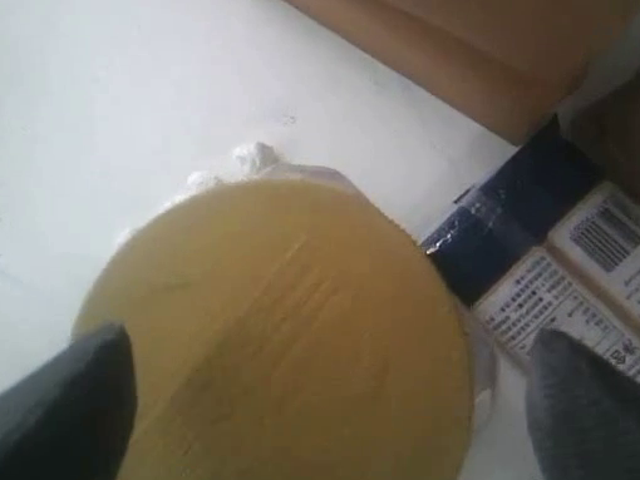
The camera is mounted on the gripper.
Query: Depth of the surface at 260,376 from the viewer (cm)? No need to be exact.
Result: 14 cm
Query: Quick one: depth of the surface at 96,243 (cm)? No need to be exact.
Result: 32 cm
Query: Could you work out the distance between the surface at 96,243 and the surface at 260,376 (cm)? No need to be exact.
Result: 21 cm
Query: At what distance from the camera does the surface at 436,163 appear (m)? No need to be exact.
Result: 0.31 m
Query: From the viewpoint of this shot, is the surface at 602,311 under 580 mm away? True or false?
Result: true
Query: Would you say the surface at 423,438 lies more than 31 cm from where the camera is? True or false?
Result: false
